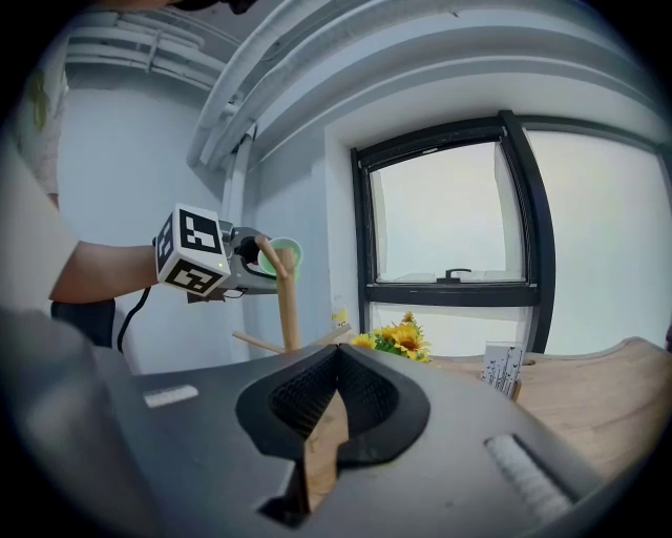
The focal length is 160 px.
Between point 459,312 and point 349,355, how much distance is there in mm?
818

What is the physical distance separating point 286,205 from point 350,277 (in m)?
0.562

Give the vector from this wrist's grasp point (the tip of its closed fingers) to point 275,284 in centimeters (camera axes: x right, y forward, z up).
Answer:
(-9.2, 13.0, 2.7)

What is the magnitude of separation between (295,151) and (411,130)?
0.689 m

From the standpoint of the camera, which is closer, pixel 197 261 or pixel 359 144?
pixel 197 261

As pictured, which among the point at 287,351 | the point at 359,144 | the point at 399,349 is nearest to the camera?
the point at 287,351

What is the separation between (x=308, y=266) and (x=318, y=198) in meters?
0.329

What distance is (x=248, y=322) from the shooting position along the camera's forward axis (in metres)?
1.082

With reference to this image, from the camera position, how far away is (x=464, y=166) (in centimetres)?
58.7

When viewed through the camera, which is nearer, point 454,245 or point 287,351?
point 287,351

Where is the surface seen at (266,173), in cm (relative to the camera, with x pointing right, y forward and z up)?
(-54.0, 101.8, 69.7)

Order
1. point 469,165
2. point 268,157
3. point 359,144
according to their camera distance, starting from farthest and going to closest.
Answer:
1. point 268,157
2. point 359,144
3. point 469,165

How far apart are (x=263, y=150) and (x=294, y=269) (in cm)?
141.6

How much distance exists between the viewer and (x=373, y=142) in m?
0.804

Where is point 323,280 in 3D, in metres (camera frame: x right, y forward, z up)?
(-0.065, 0.690, -0.055)

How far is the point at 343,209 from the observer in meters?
0.781

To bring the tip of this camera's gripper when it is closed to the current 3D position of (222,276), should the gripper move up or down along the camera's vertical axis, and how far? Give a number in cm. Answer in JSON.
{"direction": "up", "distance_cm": 4.3}

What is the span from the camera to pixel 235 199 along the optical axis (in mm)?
877

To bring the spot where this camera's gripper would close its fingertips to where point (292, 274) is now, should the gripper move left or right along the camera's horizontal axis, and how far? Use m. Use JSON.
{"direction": "left", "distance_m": 0.044}

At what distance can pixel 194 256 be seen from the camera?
0.122 m

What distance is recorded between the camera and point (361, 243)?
2.840 feet

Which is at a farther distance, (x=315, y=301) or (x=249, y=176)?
(x=249, y=176)

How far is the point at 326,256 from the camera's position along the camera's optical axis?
678 mm

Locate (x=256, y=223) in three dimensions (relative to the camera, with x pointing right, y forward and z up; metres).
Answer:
(-0.607, 1.074, 0.327)

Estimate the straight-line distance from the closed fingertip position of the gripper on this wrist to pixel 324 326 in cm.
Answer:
62.7

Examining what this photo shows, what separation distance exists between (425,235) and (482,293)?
1.285 feet

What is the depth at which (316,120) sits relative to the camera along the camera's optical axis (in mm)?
717
